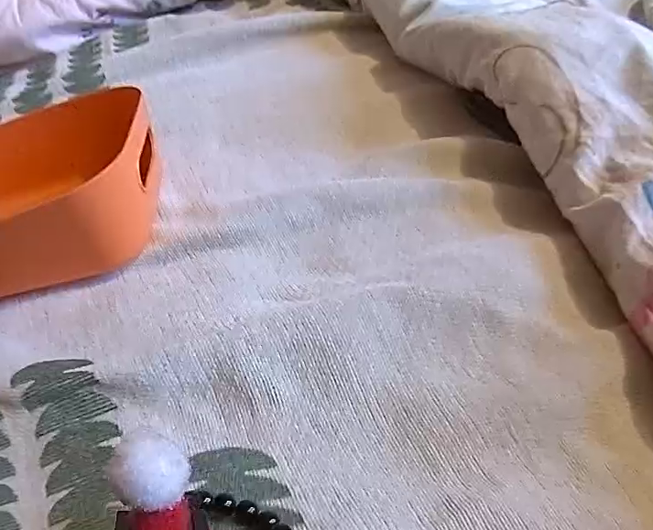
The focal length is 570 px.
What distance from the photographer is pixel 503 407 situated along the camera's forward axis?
9.74 inches

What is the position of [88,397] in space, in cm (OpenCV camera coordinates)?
(-11.2, 6.2, 24.7)

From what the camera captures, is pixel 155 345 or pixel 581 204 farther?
pixel 581 204

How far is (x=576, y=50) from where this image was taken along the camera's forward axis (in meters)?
0.35

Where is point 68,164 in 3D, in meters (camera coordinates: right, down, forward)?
(-0.189, -0.083, 0.397)

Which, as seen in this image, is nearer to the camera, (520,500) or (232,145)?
(520,500)

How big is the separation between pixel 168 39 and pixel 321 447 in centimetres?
53.5

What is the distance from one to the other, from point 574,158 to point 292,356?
0.21 m

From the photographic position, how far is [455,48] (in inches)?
17.01

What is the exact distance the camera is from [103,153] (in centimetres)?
39.6

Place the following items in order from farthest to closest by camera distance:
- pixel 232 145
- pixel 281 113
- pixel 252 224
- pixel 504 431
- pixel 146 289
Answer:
1. pixel 281 113
2. pixel 232 145
3. pixel 252 224
4. pixel 146 289
5. pixel 504 431

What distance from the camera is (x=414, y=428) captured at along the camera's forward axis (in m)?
0.24

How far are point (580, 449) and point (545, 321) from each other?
7.2 cm

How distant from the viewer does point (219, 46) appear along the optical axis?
0.60m

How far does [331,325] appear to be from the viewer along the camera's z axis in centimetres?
26.9

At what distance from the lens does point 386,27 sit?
0.56 meters

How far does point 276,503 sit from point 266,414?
4.6 centimetres

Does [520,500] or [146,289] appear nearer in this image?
[520,500]

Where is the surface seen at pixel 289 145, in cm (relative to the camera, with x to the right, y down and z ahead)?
(-2.4, -9.0, 42.5)

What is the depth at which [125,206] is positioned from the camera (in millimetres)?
305

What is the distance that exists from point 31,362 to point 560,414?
0.26 meters

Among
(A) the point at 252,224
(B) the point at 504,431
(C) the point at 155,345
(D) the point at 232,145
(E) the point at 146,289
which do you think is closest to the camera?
(B) the point at 504,431

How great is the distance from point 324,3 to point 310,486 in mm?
658
